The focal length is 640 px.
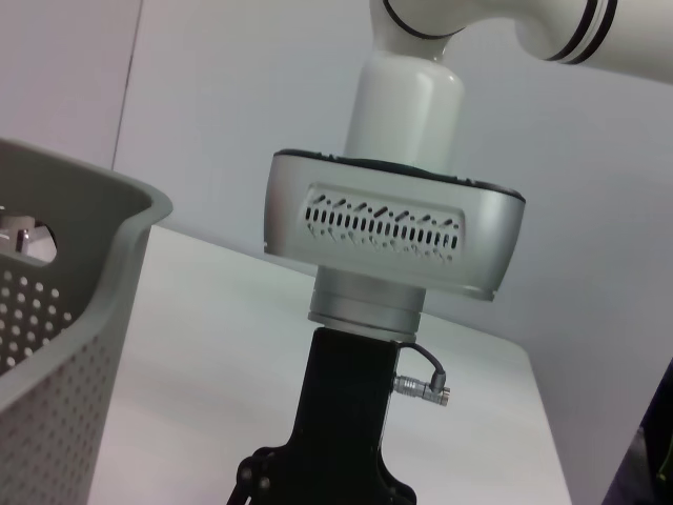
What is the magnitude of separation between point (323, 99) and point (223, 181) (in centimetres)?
17.4

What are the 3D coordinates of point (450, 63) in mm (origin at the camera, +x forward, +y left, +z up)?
(783, -147, 235)

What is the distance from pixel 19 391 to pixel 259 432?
0.303 m

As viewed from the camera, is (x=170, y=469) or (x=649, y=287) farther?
(x=649, y=287)

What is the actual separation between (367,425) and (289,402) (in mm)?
235

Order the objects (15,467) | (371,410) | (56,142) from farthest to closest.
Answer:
(56,142) → (371,410) → (15,467)

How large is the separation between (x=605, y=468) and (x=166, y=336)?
0.630m

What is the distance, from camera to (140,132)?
86.8 cm

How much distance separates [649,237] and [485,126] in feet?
0.793

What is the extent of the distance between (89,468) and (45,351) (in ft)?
0.427

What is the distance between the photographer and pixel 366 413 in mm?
319

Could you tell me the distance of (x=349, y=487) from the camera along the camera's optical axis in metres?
0.319

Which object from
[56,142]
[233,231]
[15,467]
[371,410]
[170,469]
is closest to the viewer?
[15,467]

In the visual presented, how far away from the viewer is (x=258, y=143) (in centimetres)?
84.4

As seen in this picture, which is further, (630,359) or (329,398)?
(630,359)

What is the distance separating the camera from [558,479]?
550 mm

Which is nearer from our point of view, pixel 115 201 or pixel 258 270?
pixel 115 201

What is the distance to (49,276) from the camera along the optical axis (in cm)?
36.0

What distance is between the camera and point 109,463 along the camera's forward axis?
1.371 feet

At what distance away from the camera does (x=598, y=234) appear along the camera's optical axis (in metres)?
0.801

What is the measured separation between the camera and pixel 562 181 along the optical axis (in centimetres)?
79.4

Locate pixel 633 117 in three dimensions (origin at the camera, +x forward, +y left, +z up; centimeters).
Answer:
(76.3, -35.9, 16.5)

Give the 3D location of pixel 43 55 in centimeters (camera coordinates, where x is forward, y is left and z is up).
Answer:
(68.4, 30.2, 21.3)
